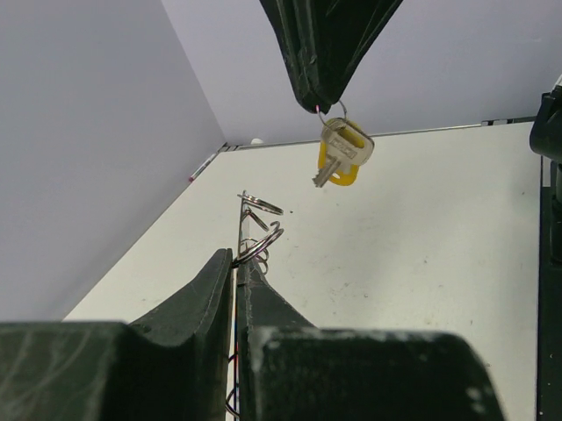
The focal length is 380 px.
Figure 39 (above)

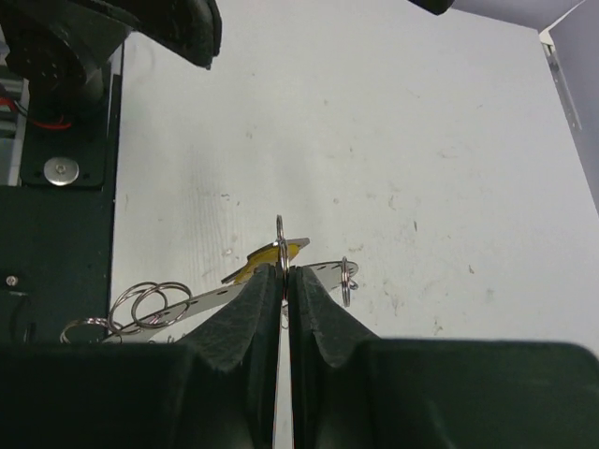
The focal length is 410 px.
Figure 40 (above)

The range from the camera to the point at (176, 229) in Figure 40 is 403 millimeters.
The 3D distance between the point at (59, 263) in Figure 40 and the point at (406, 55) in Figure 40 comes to 534 millimeters.
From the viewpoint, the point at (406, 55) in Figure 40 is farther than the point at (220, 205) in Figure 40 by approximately 180 millimeters.
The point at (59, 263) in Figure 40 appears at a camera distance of 353 millimeters.
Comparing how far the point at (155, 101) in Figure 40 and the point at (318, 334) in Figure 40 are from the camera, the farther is the point at (155, 101) in Figure 40.
